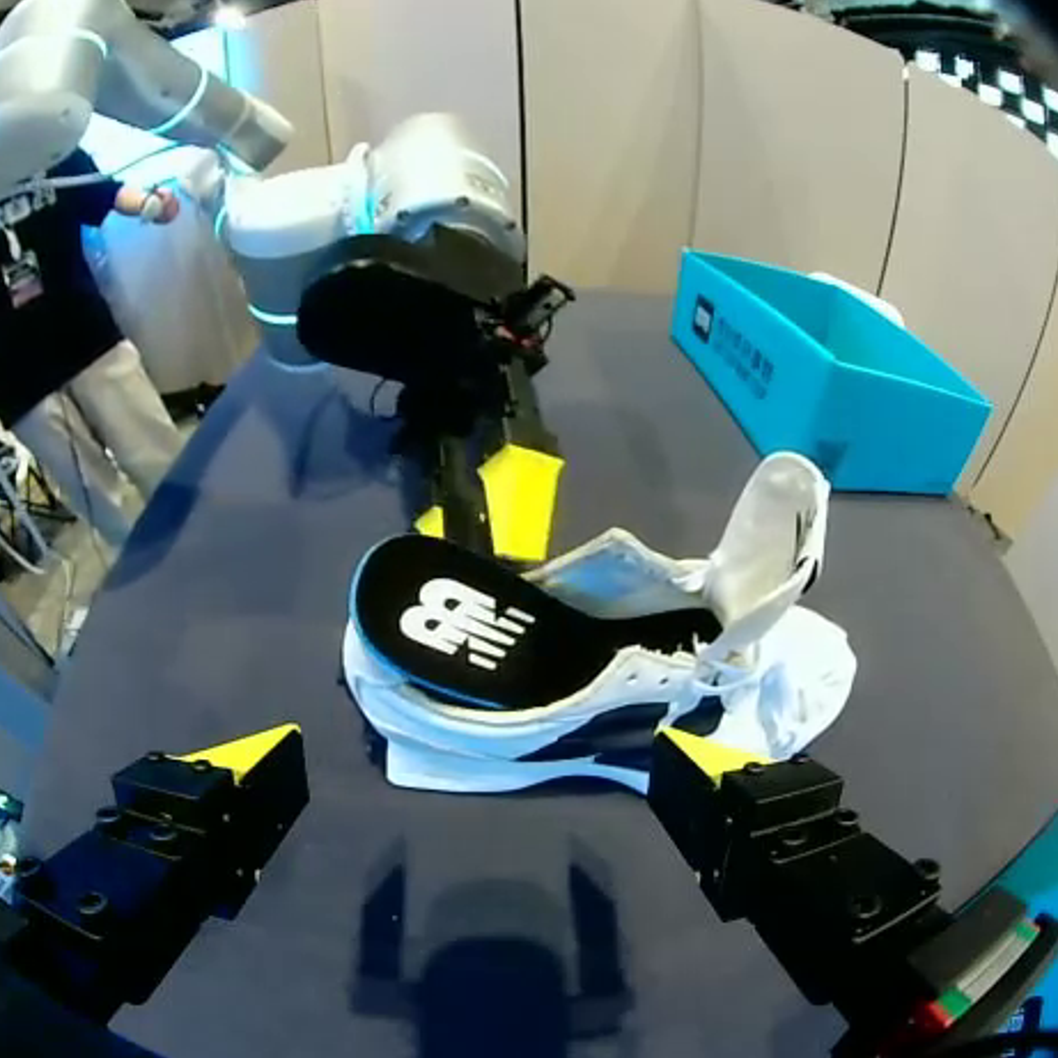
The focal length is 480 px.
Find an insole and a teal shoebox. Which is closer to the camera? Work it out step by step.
Insole: at (464, 627), depth ≈ 17.7 cm
Teal shoebox: at (818, 375), depth ≈ 31.6 cm
Depths: 17.7 < 31.6
Answer: insole
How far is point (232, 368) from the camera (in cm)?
198.6
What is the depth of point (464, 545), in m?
0.20
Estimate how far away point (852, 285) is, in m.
1.22
